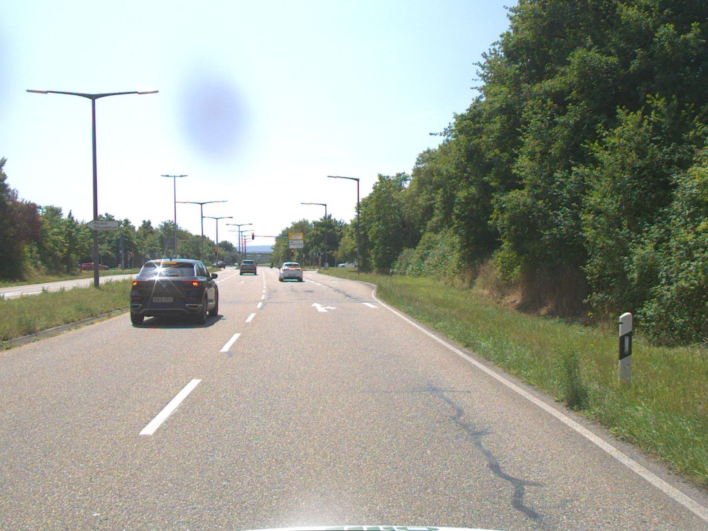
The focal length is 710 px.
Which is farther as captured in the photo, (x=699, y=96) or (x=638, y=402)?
(x=699, y=96)

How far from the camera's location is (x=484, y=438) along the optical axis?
625 cm

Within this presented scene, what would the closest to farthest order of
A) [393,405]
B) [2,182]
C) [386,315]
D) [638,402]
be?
1. [638,402]
2. [393,405]
3. [386,315]
4. [2,182]

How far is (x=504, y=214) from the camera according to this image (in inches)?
833

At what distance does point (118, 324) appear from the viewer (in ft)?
57.3

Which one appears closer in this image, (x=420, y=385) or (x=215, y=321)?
(x=420, y=385)

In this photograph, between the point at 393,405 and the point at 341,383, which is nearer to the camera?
the point at 393,405

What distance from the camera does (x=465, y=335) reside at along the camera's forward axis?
12.8 meters

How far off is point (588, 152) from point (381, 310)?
297 inches

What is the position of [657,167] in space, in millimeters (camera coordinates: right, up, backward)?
(7254, 2230, -17187)

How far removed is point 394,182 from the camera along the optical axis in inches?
3066

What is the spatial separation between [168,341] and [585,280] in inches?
486

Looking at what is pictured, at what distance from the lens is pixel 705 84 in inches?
692

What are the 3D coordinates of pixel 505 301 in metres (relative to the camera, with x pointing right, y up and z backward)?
(5.58, -1.25, -26.33)

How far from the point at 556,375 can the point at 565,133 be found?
1267 centimetres

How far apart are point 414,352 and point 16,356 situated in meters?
6.46

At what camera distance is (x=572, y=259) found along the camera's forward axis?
19247mm

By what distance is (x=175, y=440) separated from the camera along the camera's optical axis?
237 inches

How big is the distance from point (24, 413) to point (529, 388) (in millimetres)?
5573

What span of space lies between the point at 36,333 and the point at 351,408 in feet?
30.6

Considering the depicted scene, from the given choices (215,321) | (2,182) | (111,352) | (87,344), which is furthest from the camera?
(2,182)

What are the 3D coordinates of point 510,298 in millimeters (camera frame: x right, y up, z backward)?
(5986, -1214, -27452)

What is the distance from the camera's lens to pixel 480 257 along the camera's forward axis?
37977mm
